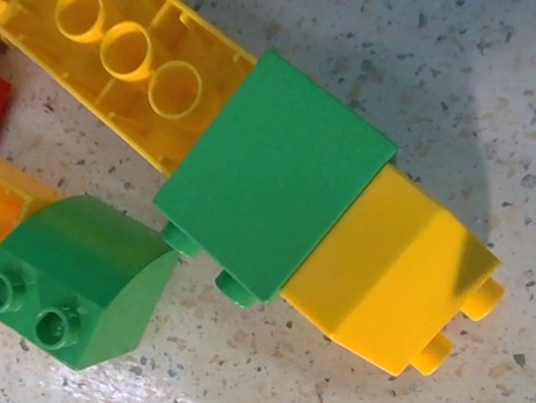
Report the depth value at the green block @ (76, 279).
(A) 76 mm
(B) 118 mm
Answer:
(B) 118 mm
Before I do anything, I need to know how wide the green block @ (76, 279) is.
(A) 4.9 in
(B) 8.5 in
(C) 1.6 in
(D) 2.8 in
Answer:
(C) 1.6 in
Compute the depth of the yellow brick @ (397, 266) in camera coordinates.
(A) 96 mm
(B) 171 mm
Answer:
(A) 96 mm
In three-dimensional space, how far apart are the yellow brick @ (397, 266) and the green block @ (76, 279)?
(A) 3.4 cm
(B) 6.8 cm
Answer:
(B) 6.8 cm
